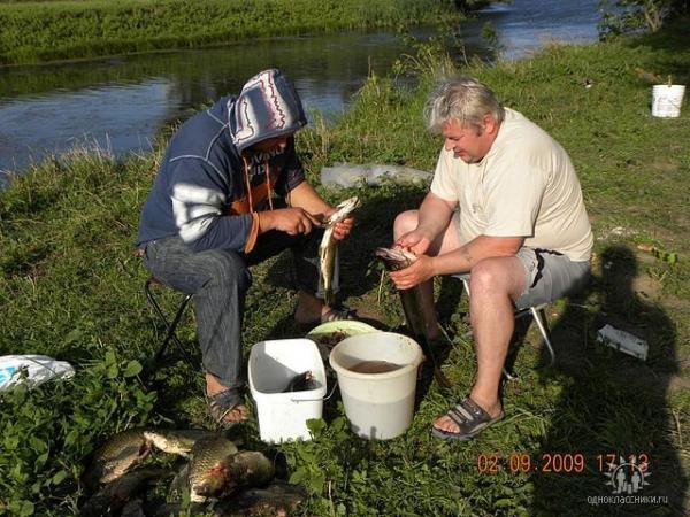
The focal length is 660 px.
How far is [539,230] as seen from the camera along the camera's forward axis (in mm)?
2879

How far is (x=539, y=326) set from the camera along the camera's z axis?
3.03 meters

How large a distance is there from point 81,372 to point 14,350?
0.74 m

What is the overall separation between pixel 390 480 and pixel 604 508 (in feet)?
2.60

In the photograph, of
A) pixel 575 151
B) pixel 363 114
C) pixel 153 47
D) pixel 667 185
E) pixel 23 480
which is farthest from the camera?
pixel 153 47

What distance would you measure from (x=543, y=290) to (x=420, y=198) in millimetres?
2661

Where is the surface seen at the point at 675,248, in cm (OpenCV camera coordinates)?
(222, -7, 441)

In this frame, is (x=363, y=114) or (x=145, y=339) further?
(x=363, y=114)

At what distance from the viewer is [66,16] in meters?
22.8

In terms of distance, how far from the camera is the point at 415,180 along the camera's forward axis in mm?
5730

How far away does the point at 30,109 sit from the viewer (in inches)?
520

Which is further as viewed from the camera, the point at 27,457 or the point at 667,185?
the point at 667,185

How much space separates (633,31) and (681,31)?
1341 mm

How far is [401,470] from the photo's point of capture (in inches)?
102

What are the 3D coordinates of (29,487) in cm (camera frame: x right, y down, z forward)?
(-117, 85, 242)

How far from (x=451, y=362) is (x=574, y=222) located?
3.13 ft

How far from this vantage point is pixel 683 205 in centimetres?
516

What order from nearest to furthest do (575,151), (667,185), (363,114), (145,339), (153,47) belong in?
(145,339), (667,185), (575,151), (363,114), (153,47)

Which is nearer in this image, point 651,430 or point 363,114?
point 651,430

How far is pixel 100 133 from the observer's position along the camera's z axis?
1114 centimetres

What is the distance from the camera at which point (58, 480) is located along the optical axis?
2404mm

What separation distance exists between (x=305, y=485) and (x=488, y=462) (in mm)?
739

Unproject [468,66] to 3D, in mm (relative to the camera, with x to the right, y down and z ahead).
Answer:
(2174, -3387, 11523)
